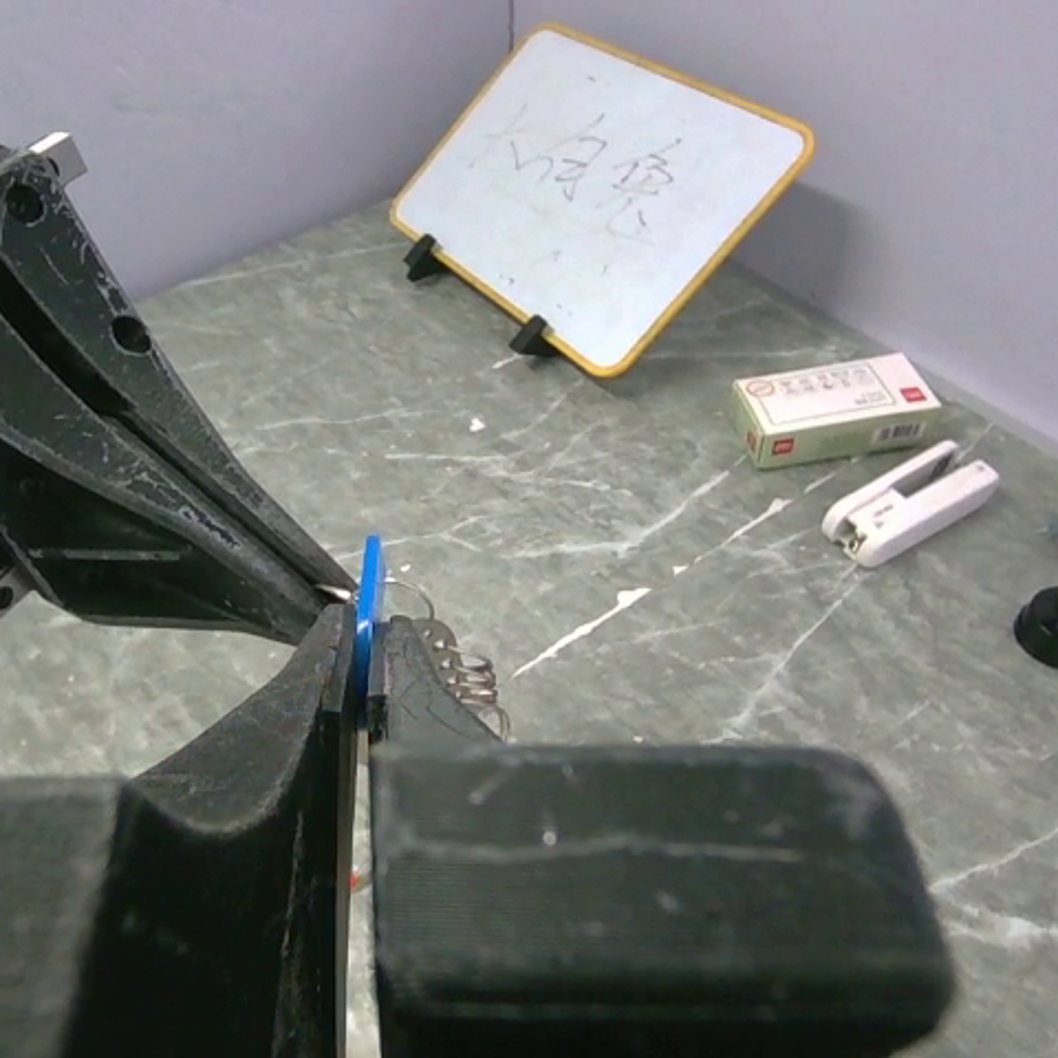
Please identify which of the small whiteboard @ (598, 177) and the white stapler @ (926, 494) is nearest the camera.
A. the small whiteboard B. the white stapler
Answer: B.
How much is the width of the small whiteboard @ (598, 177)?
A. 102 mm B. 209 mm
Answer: B.
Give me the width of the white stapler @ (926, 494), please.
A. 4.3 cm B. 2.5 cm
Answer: A.
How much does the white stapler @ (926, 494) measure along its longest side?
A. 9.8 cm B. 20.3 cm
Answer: A.
